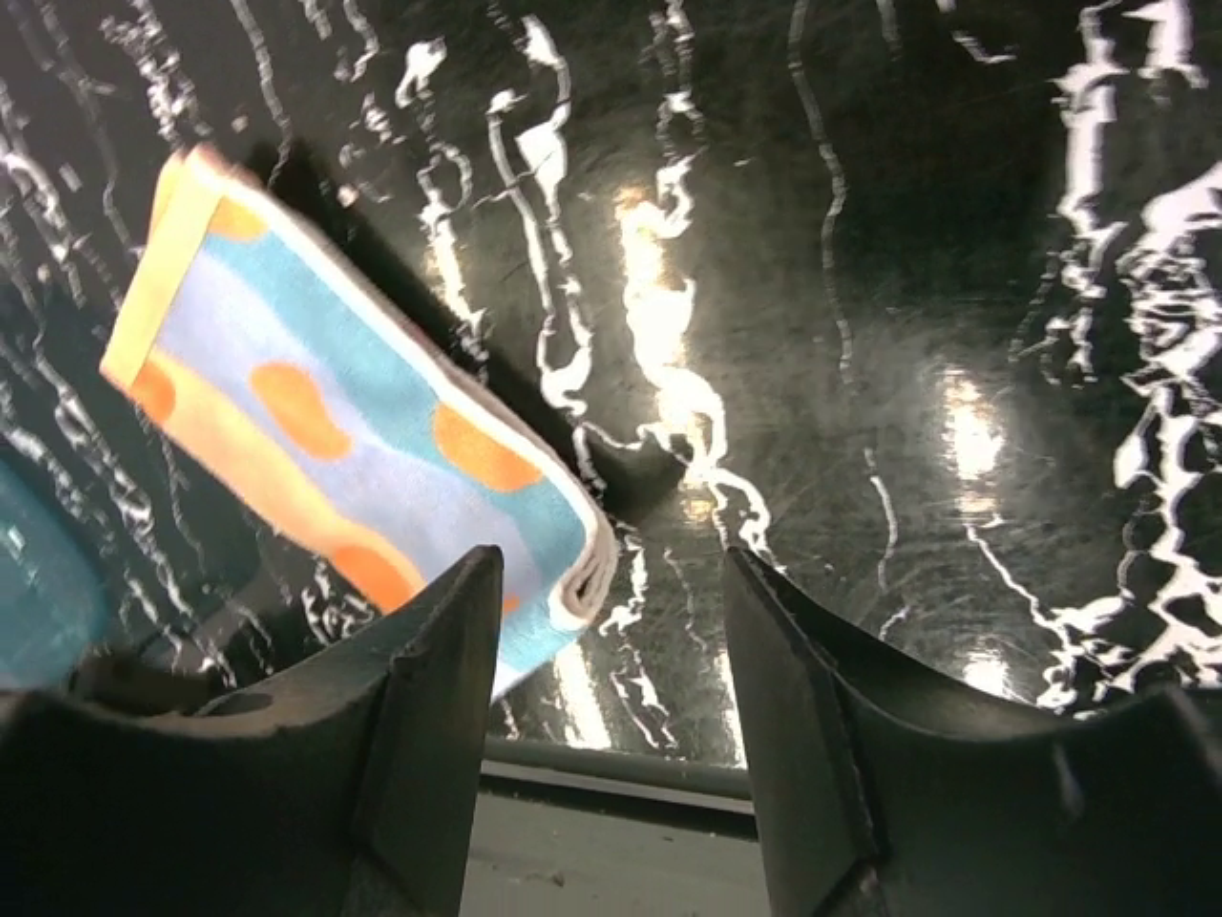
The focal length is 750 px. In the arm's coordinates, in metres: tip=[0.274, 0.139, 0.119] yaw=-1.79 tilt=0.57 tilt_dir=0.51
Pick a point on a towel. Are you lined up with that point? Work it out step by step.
Towel: pixel (252, 344)
Going straight down, the gripper lands at: (747, 388)
Offset right in the image ≈ -0.187 m
Offset up in the image ≈ 0.000 m
Image right, in the arm's axes = (cos(yaw), sin(yaw)) = (cos(-1.79), sin(-1.79)) = (-0.217, -0.976)
Image up, in the arm's axes = (-sin(yaw), cos(yaw)) = (0.976, -0.217)
Move = offset right × image right + offset up × image up = -0.187 × (-0.217, -0.976) + 0.000 × (0.976, -0.217) = (0.041, 0.183) m
Goal = tip + move = (0.274, 0.139) + (0.041, 0.183) = (0.315, 0.322) m
Length of the move = √(0.041² + 0.183²) = 0.188 m
Lined up (within 0.02 m)? 0.188 ≥ 0.02, so no
